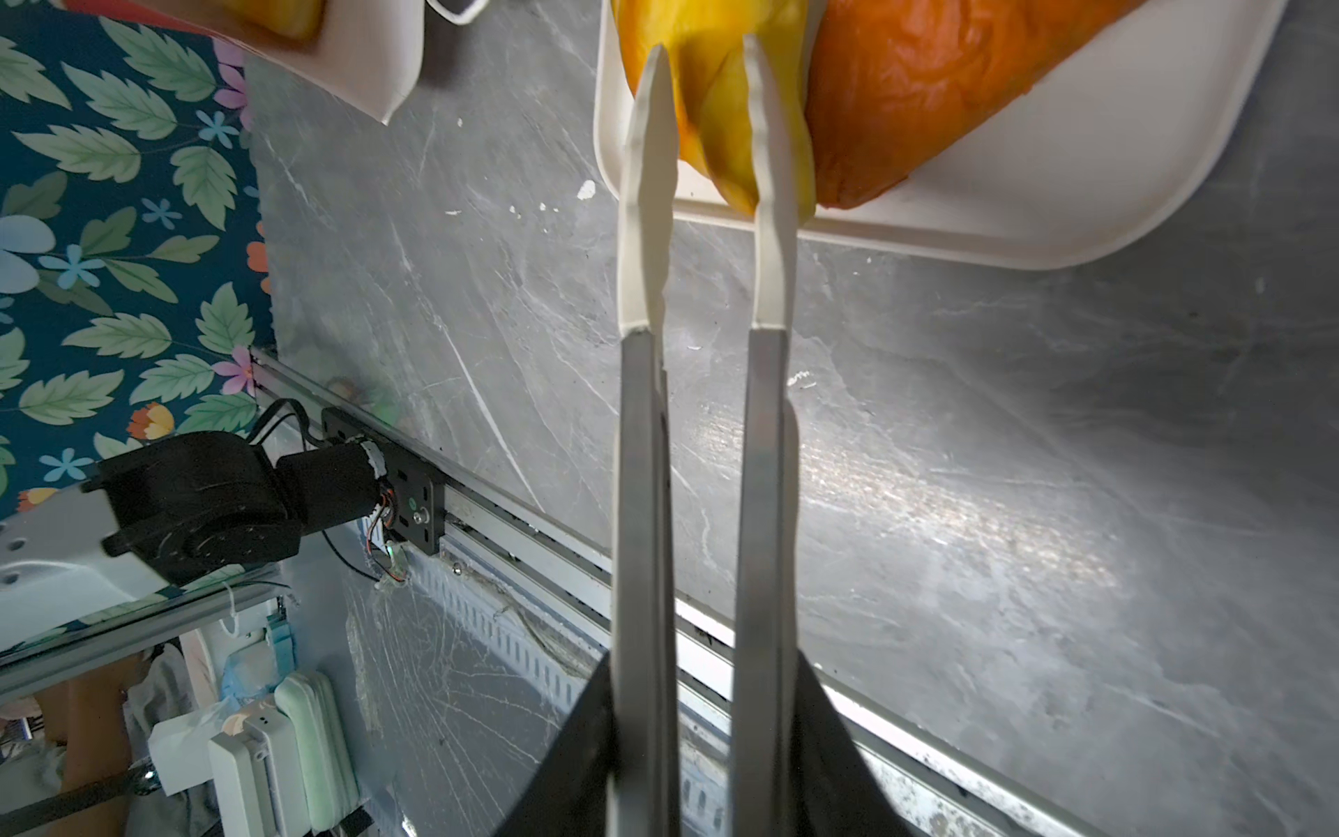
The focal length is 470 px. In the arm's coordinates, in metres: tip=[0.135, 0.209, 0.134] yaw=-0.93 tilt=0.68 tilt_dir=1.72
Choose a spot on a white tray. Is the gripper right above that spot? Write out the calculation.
White tray: pixel (1062, 181)
Where the gripper would land: (867, 492)
Offset right in the picture ≈ 0.053 m
Offset up in the picture ≈ 0.105 m
Picture right, in the arm's axes = (cos(yaw), sin(yaw)) = (cos(-0.93), sin(-0.93)) = (0.598, -0.802)
Picture up, in the arm's axes = (-sin(yaw), cos(yaw)) = (0.802, 0.598)
Move = offset right × picture right + offset up × picture up = 0.053 × (0.598, -0.802) + 0.105 × (0.802, 0.598) = (0.116, 0.020) m
Goal = tip + move = (0.135, 0.209) + (0.116, 0.020) = (0.251, 0.229) m
Length of the move = √(0.116² + 0.020²) = 0.118 m
Lined up (within 0.02 m)? 0.118 ≥ 0.02, so no
